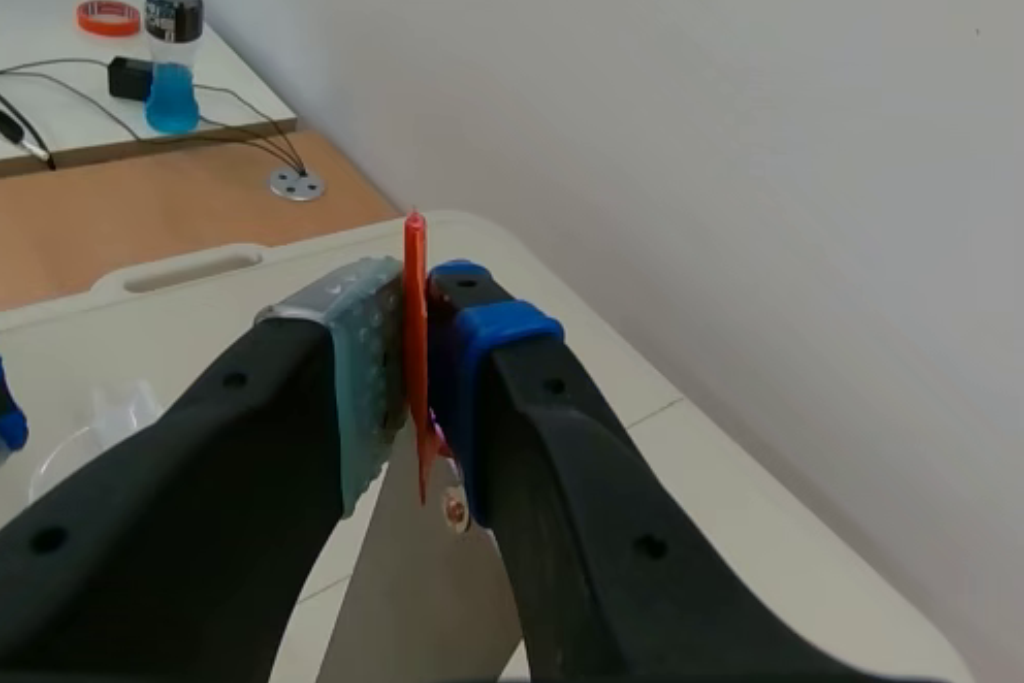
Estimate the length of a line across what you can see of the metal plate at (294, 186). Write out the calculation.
Physical span ~ 7.6 cm
Opposite edges: (269, 180), (326, 190)
Apparent span = sqrt((326 - 269)**2 + (190 - 180)**2) = 58 px
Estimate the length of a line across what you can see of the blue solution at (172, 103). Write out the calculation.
Physical span ~ 9.0 cm
Opposite edges: (172, 64), (172, 133)
Apparent span = 133 - 64 = 69 px
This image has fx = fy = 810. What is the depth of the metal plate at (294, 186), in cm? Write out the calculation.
Distance = focal length * physical span / apparent span = 810 * 7.6 / 58 = 106.1 cm
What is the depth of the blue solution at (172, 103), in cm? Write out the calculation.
Distance = focal length * physical span / apparent span = 810 * 9.0 / 69 = 105.7 cm
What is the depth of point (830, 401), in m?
0.682
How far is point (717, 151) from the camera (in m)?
0.702
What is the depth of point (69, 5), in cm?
128.1
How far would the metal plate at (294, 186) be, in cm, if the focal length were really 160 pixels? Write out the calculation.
Distance = focal length * physical span / apparent span = 160 * 7.6 / 58 = 21.0 cm
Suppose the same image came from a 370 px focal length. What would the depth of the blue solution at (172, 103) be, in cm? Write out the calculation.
Distance = focal length * physical span / apparent span = 370 * 9.0 / 69 = 48.3 cm
